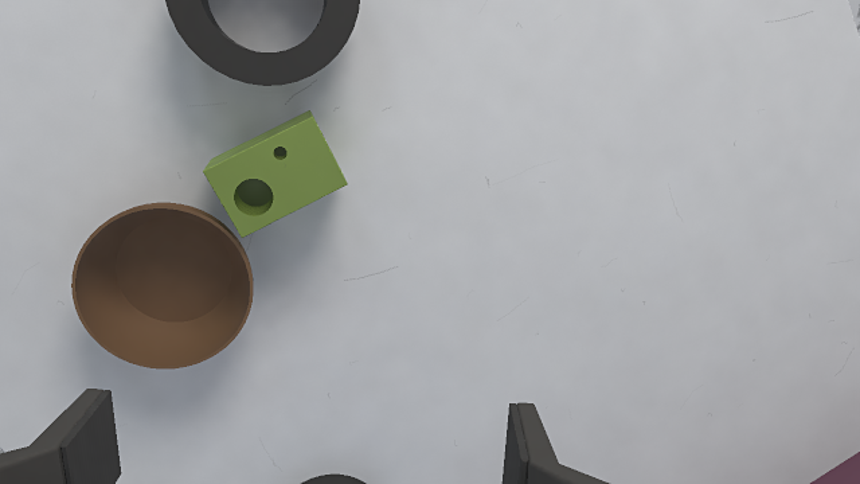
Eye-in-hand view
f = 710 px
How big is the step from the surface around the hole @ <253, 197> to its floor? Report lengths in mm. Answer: 30
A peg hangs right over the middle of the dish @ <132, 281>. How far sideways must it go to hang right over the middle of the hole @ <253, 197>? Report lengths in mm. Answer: 85
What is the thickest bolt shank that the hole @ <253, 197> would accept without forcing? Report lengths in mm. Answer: 24
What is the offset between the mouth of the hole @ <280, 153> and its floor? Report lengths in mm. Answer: 15
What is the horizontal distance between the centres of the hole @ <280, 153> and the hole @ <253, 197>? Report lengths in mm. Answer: 33
